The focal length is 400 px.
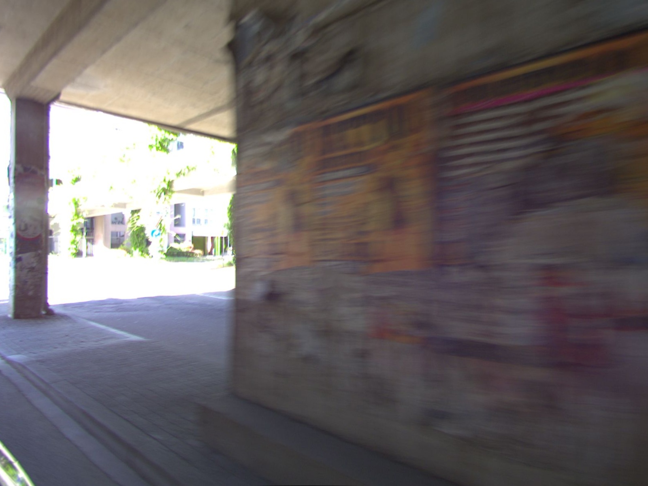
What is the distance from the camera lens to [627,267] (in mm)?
1471

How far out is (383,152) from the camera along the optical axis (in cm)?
210

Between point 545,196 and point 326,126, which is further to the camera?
point 326,126

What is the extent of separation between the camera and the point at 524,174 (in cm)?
171

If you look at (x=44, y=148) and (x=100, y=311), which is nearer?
(x=44, y=148)

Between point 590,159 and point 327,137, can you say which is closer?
point 590,159

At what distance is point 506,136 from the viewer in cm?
176

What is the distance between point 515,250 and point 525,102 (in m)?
0.60

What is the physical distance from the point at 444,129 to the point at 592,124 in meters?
0.58

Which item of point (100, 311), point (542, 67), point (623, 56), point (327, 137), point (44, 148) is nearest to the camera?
point (623, 56)

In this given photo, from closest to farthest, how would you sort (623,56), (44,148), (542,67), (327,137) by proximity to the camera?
(623,56) < (542,67) < (327,137) < (44,148)

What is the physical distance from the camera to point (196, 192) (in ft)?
86.9

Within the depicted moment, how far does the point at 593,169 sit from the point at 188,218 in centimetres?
5022

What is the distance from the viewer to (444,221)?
1930mm

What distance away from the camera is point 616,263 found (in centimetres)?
150

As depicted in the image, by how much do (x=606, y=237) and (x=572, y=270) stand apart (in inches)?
6.5

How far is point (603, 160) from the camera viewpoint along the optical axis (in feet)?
5.05

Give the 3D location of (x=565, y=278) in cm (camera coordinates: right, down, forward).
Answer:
(93, 13, 161)

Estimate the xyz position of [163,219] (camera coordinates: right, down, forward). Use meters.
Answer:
(-9.04, -1.28, 22.34)

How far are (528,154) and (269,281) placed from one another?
43.7 feet

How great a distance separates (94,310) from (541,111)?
10.5 metres

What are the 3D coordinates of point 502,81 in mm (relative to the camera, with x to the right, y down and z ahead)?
(768, -677, 1771)

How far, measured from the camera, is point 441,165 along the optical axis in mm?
1918
